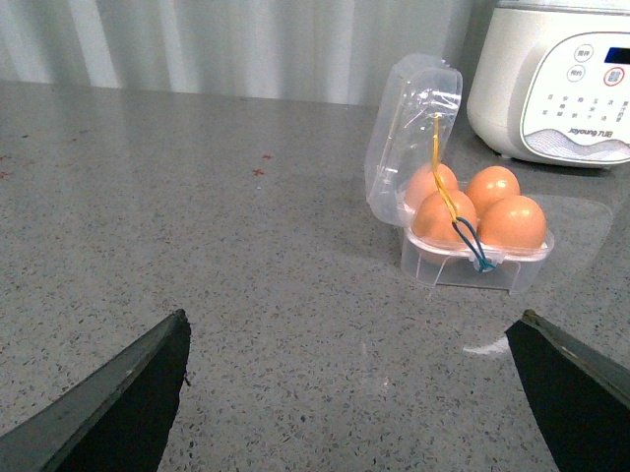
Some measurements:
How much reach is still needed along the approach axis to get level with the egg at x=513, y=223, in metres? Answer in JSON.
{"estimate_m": 0.143}
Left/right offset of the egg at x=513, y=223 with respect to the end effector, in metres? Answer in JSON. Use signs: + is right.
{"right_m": 0.118}
